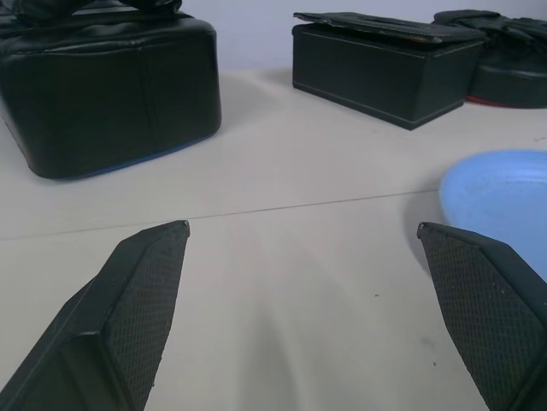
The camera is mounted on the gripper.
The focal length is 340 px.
Depth estimate for the spot at pixel (x=70, y=94), please.
A) 0.170 m
B) 0.268 m
=> B
What is the depth value of the spot at pixel (x=513, y=235)?
A) 0.131 m
B) 0.356 m
C) 0.216 m
=> C
Is it the spot at pixel (x=463, y=72) or the spot at pixel (x=118, y=145) that's farther from the camera?
A) the spot at pixel (x=118, y=145)
B) the spot at pixel (x=463, y=72)
=> B
How far is the spot at pixel (x=118, y=145) located from the spot at pixel (x=70, y=94)?
A) 0.219 m
B) 0.111 m
C) 0.056 m
=> C
Of the two, the spot at pixel (x=54, y=120) and the spot at pixel (x=514, y=272), which one is farther back?
A) the spot at pixel (x=514, y=272)
B) the spot at pixel (x=54, y=120)
=> B
In the actual world, the spot at pixel (x=514, y=272) is how far from the spot at pixel (x=463, y=72)?
A) 0.751 m
B) 0.406 m
C) 1.389 m
=> B
